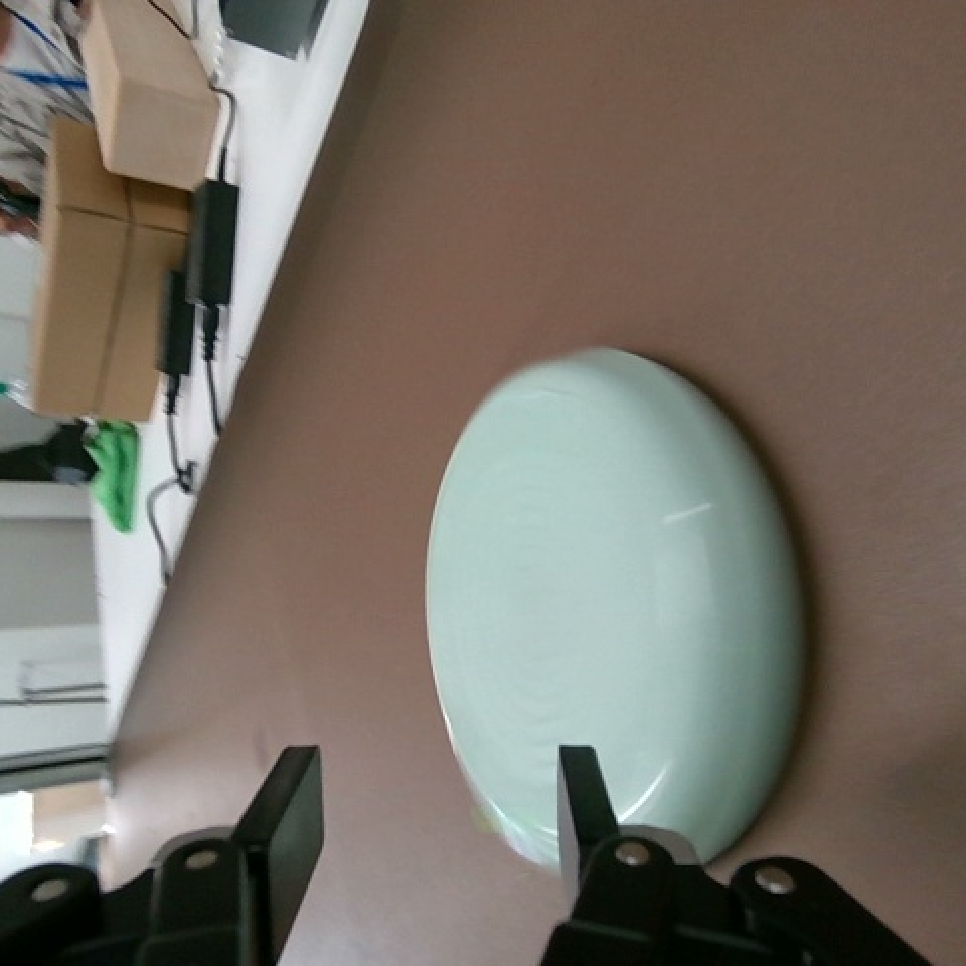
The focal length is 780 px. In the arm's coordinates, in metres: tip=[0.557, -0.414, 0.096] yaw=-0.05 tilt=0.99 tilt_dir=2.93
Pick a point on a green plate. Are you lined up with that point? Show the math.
Green plate: pixel (610, 604)
Where the gripper would land if it went straight down: (698, 726)
Offset right in the image: about -0.033 m
Offset up in the image: about 0.030 m
Image right, in the arm's axes = (cos(yaw), sin(yaw)) = (cos(-0.05), sin(-0.05)) = (0.999, -0.050)
Image up, in the arm's axes = (-sin(yaw), cos(yaw)) = (0.050, 0.999)
Move = offset right * image right + offset up * image up = -0.033 * (0.999, -0.050) + 0.030 * (0.050, 0.999) = (-0.031, 0.032) m
Goal = tip + move = (0.557, -0.414) + (-0.031, 0.032) = (0.526, -0.382) m
Length of the move = sqrt((-0.031)^2 + 0.032^2) = 0.045 m
Lined up (within 0.02 m)? 0.045 >= 0.02, so no
